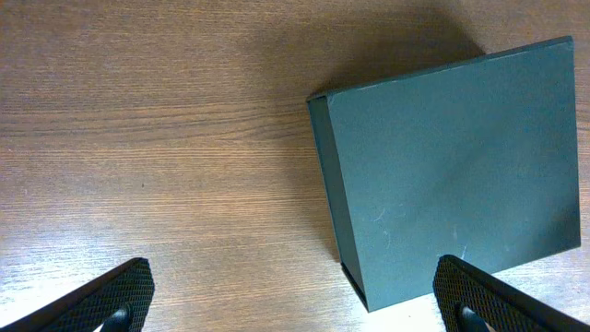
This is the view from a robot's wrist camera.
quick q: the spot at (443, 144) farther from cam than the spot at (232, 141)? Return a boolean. False
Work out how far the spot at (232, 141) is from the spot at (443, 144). roughly 187 mm
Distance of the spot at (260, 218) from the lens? I'd say 308 mm.
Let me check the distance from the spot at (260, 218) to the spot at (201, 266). About 79 mm apart.
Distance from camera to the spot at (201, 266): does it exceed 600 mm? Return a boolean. False
